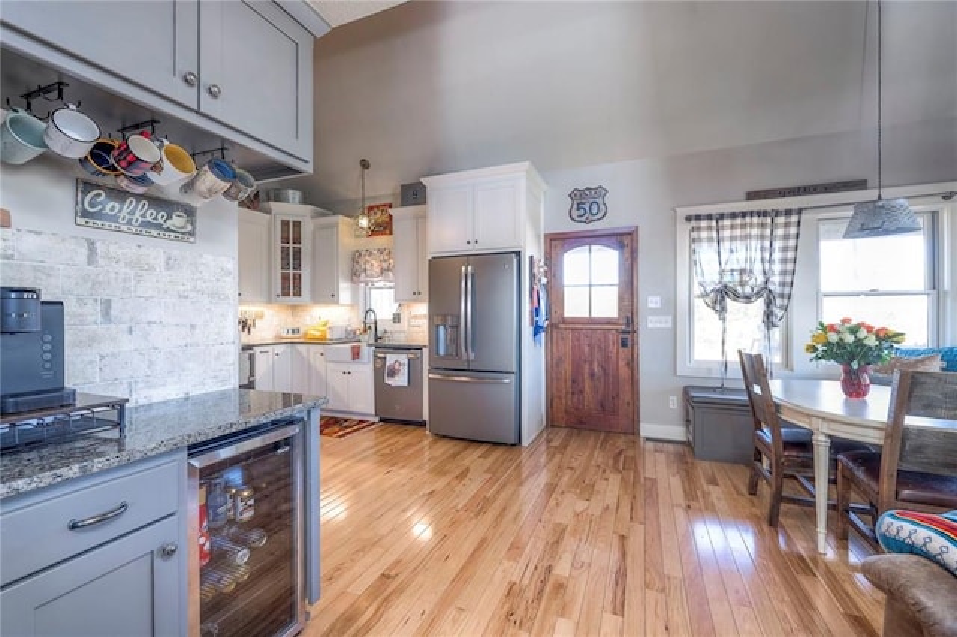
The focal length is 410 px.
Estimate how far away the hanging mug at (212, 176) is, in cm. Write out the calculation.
Opposite edges: (228, 161), (195, 197)
True size ~ 18.1 cm
Apparent size = sqrt((228 - 195)**2 + (197 - 161)**2) = 49 px
Distance = focal length * true size / apparent size = 410 * 18.1 / 49 = 151.4 cm
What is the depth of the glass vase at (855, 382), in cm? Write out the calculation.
Opposite edges: (855, 367), (855, 399)
True size ~ 18.0 cm
Apparent size = 399 - 367 = 32 px
Distance = focal length * true size / apparent size = 410 * 18.0 / 32 = 230.6 cm
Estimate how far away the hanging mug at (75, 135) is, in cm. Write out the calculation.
Opposite edges: (49, 116), (93, 147)
True size ~ 15.1 cm
Apparent size = sqrt((93 - 49)**2 + (147 - 116)**2) = 54 px
Distance = focal length * true size / apparent size = 410 * 15.1 / 54 = 114.6 cm
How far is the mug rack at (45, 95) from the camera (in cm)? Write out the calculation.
Opposite edges: (5, 102), (70, 85)
True size ~ 19.3 cm
Apparent size = sqrt((70 - 5)**2 + (102 - 85)**2) = 67 px
Distance = focal length * true size / apparent size = 410 * 19.3 / 67 = 118.1 cm
